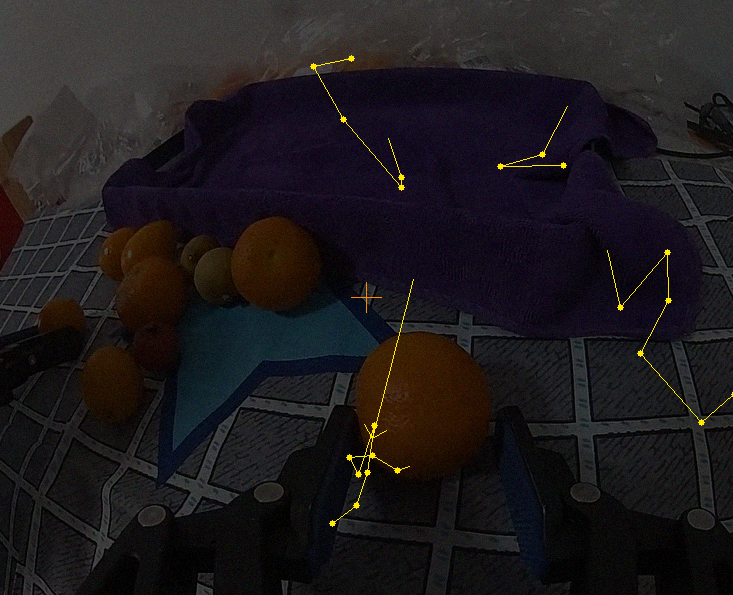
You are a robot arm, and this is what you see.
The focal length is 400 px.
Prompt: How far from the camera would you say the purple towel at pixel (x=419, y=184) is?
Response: 8.6 in.

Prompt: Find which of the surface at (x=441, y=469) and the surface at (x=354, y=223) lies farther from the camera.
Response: The surface at (x=354, y=223).

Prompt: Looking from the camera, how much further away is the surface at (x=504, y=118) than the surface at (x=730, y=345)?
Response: 6.2 in.

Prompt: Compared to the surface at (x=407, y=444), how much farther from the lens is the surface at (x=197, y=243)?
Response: 4.0 in.

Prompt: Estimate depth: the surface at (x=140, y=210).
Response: 9.4 in.

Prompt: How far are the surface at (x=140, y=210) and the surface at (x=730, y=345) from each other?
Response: 13.1 in.

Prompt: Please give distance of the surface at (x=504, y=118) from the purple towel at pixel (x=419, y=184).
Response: 4.3 in.

